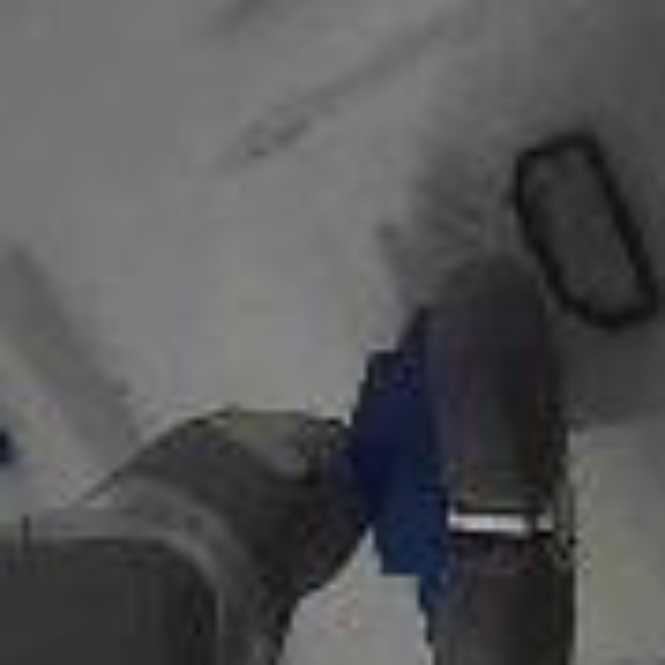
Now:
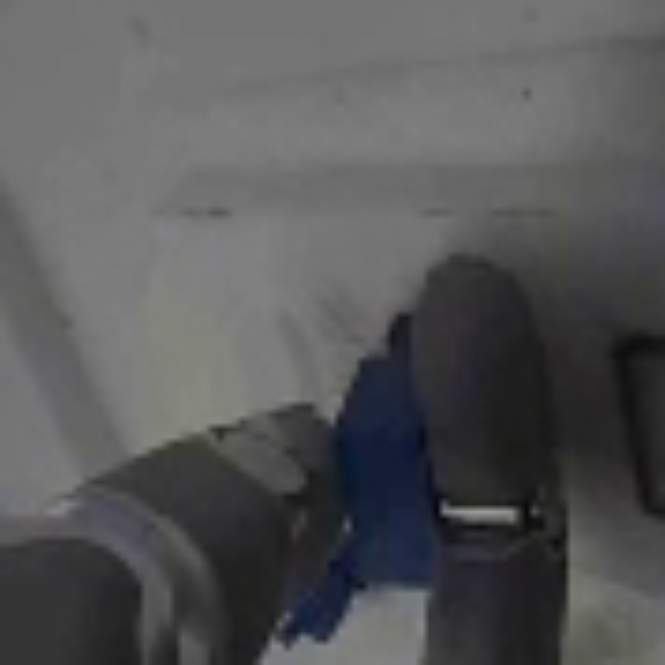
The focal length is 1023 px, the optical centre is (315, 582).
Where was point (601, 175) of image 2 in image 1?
out of view
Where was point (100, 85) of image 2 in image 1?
[129, 72]
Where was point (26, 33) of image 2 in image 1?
[37, 49]
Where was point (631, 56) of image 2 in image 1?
out of view
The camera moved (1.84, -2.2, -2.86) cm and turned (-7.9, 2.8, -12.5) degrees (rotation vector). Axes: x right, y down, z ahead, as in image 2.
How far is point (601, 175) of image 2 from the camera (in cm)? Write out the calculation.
Match in image 1: out of view, so can't triangulate
Depth by eye: about 11.5 cm
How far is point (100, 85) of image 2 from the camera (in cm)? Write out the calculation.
Match in image 1: (129, 72)
Lens distortion: too large to triangulate
Depth by eye: about 17.6 cm
